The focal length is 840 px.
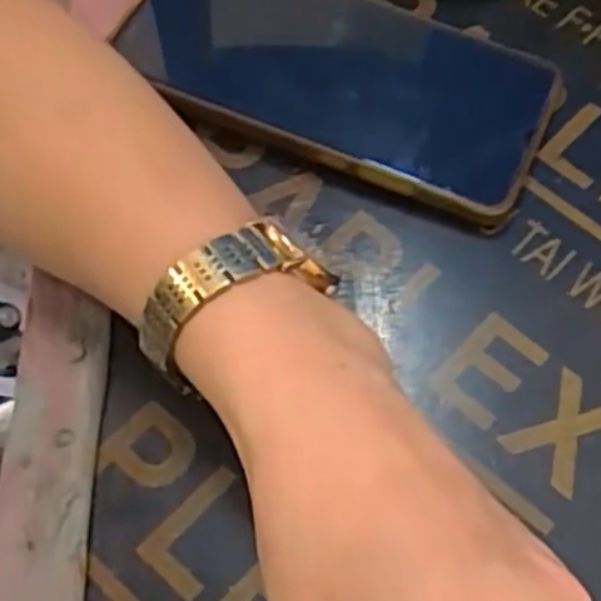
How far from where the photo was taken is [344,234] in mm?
300

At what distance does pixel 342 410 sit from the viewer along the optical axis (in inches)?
8.00

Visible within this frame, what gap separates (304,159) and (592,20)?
13.9 cm

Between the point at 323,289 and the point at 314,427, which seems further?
the point at 323,289

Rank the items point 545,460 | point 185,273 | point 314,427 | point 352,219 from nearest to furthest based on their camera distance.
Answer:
point 314,427 → point 185,273 → point 545,460 → point 352,219

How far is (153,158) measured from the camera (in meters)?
0.24

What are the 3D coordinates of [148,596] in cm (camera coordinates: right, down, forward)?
(-4.4, 8.7, 25.3)

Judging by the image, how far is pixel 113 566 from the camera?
25.7 cm

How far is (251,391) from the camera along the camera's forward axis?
0.21m

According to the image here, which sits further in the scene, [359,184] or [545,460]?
[359,184]

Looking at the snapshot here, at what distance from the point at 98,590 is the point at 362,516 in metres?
0.10

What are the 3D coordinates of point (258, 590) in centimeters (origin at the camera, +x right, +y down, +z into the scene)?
(-1.2, 8.6, 24.9)

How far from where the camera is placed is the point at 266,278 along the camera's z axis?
0.22 metres

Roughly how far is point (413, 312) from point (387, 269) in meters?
0.02

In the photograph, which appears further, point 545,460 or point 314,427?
point 545,460

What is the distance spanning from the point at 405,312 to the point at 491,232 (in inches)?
1.77

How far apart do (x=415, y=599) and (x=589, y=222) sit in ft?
0.56

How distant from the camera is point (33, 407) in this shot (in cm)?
27.9

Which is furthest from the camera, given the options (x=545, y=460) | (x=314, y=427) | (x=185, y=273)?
(x=545, y=460)

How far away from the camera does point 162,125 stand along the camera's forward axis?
0.26 meters

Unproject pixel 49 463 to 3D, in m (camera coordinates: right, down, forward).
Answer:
(-0.075, 0.050, 0.269)

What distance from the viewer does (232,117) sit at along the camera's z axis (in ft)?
1.03
